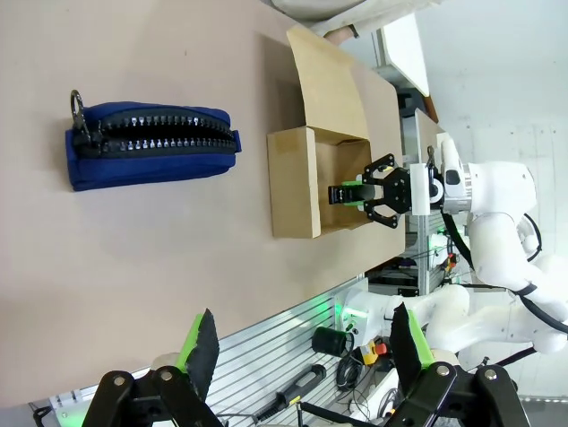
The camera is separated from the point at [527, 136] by 248.2cm.
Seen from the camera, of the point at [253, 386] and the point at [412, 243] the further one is the point at [412, 243].
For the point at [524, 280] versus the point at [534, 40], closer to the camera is the point at [524, 280].
